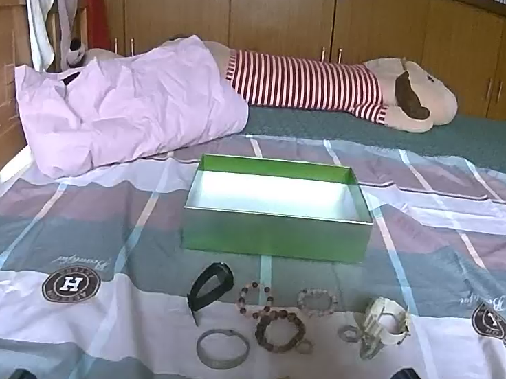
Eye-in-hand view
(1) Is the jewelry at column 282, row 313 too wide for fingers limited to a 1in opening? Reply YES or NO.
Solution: YES
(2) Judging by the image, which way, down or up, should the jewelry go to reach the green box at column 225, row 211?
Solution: up
